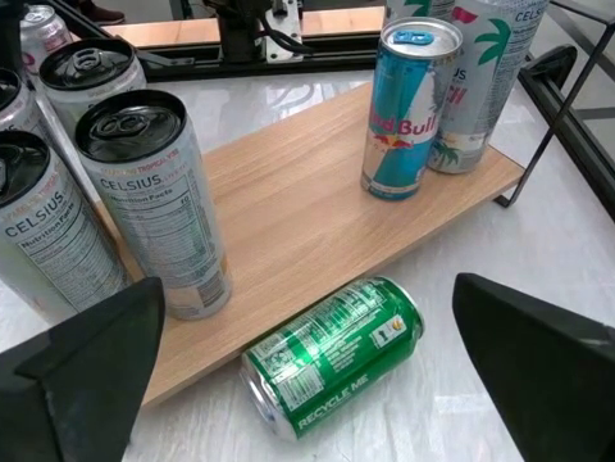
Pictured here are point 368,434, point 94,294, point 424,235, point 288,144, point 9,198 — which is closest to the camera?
point 9,198

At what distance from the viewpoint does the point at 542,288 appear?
36.9cm

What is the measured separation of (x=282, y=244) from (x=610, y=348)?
27.4 cm

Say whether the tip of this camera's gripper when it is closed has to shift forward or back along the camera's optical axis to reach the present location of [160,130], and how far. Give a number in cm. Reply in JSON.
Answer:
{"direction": "forward", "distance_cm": 8.1}

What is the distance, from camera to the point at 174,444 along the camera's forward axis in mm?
284

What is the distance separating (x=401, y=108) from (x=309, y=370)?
186 mm

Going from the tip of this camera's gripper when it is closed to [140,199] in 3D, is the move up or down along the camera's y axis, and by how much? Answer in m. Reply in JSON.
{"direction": "up", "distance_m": 0.034}

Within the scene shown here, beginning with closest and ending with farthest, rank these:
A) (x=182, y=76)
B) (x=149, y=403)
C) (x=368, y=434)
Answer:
(x=149, y=403) → (x=368, y=434) → (x=182, y=76)

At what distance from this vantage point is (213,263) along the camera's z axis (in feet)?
0.85

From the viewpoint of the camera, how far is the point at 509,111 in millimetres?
522

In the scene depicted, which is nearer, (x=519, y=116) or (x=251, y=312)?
(x=251, y=312)

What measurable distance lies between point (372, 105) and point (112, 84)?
7.33 inches

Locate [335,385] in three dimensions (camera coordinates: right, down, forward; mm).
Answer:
(16, 96, 259)

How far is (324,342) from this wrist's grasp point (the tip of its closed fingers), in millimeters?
164

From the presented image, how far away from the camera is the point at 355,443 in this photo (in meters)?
0.29

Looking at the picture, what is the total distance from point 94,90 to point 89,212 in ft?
0.22

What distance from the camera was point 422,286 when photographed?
369 millimetres

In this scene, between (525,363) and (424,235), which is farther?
(424,235)

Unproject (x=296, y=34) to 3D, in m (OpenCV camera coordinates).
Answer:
(-0.018, -0.296, 0.618)

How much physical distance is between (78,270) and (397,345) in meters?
0.20

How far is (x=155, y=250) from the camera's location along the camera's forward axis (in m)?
0.22

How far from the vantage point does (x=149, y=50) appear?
595 millimetres

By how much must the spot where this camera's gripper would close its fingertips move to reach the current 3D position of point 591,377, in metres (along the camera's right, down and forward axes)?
(0.047, 0.006, -0.037)

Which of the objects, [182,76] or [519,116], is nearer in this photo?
[519,116]

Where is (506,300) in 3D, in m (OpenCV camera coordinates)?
(0.043, 0.015, 0.094)

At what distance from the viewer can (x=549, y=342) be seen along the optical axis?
8.1 centimetres

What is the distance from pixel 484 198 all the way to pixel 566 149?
177mm
